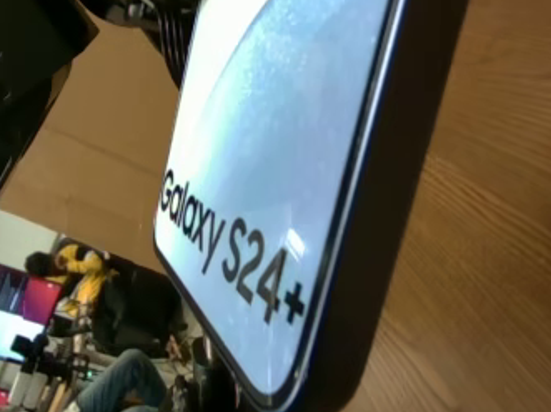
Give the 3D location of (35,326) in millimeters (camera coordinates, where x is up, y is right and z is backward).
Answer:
(-695, -1378, -2997)

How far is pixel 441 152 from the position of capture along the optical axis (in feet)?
2.080

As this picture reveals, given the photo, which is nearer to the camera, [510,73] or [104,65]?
[510,73]

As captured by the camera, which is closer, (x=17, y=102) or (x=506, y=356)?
(x=17, y=102)

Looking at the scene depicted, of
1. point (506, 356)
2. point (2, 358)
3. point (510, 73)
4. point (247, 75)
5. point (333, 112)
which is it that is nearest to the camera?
point (333, 112)

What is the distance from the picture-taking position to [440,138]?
644 millimetres

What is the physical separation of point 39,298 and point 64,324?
9.57 inches

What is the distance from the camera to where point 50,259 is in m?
3.944

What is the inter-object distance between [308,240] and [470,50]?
2.221 ft

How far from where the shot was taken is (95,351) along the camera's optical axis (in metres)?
3.160

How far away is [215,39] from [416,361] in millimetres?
492

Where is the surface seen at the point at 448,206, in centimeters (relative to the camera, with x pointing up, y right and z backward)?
(-0.1, 18.1, -58.5)

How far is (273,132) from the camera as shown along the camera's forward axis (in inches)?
2.68

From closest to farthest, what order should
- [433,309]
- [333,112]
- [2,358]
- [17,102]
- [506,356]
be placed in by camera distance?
[333,112]
[17,102]
[506,356]
[433,309]
[2,358]

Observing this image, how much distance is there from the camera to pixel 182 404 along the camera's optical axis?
8.1 centimetres

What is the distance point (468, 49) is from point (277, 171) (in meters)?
0.669

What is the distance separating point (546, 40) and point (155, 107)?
0.515 m

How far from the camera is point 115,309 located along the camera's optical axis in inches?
134.04

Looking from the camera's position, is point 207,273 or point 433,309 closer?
point 207,273

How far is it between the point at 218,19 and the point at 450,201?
0.522m

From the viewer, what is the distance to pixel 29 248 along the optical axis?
3900 mm

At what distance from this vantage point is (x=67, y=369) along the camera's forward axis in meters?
2.784

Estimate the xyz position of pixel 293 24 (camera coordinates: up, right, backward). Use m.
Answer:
(0.023, 0.002, -0.068)
